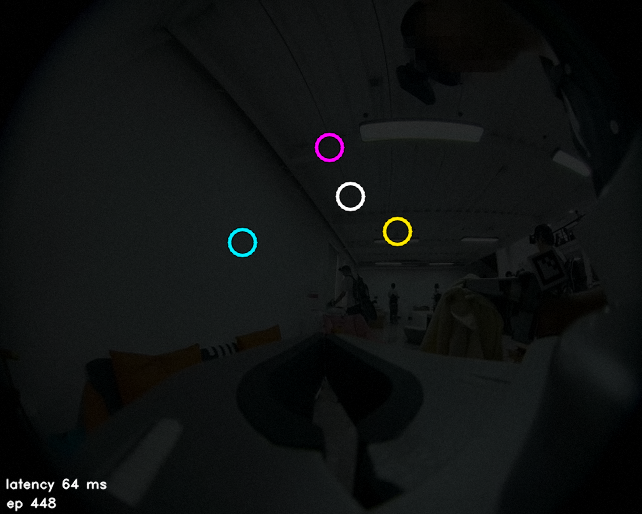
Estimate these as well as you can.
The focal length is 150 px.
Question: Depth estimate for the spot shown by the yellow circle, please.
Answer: 378 cm

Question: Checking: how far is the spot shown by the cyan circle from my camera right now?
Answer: 129 cm

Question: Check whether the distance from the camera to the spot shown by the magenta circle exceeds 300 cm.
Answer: no

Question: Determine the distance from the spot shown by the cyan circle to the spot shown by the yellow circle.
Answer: 375 cm

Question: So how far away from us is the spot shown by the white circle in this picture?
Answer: 264 cm

